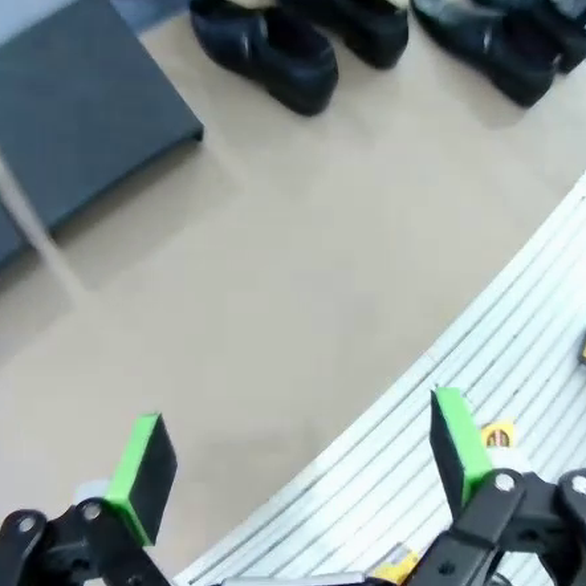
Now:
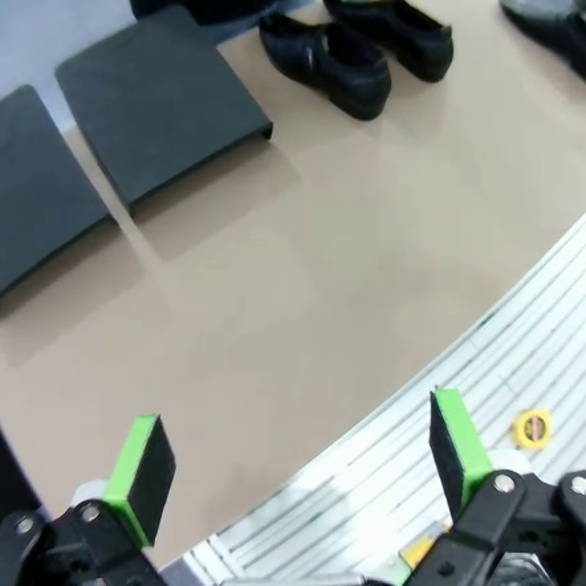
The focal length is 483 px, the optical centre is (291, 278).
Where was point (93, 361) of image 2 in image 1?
[22, 404]
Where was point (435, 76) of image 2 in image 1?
[387, 63]
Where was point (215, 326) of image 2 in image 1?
[149, 362]
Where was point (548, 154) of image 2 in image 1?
[510, 149]
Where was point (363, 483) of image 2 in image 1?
[320, 508]
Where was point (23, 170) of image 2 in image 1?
out of view
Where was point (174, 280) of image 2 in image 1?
[102, 310]
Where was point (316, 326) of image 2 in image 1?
[260, 357]
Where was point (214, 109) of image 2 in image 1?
[137, 113]
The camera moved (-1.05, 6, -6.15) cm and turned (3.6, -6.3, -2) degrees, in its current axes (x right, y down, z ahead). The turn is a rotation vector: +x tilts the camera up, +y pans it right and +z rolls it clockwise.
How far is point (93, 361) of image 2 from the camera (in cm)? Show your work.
In image 1: (22, 404)
Lens distortion: too large to triangulate
Estimated depth ≈ 54.7 cm
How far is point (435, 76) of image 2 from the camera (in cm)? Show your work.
In image 1: (387, 63)
Lens distortion: too large to triangulate
Estimated depth ≈ 70.1 cm
